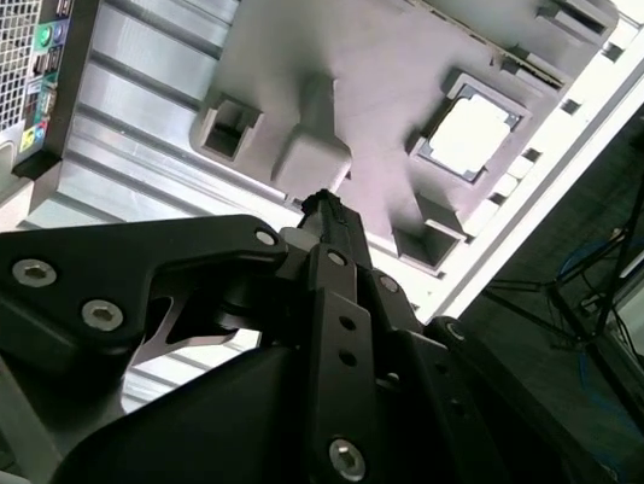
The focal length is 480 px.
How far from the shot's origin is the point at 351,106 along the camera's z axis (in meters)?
0.335

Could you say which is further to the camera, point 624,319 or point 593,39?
point 624,319

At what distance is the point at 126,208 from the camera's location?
14.92 inches

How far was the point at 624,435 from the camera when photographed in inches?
69.39

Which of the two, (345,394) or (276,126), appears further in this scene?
(276,126)

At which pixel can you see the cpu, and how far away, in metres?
(470, 135), 0.329 metres

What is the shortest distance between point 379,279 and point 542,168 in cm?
28.1

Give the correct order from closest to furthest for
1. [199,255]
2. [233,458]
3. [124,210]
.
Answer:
1. [233,458]
2. [199,255]
3. [124,210]

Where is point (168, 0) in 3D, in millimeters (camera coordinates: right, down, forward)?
(-99, -156, 306)

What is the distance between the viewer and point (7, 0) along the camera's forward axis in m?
0.225

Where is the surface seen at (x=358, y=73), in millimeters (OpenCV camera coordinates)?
(24, -113, 324)

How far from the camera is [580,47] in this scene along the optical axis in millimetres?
316

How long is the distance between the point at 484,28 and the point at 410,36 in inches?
1.83

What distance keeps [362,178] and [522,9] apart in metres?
0.147

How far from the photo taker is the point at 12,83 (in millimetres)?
260

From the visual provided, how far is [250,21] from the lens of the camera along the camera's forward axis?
307 millimetres

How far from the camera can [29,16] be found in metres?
0.249

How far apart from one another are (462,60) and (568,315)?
1.029 m
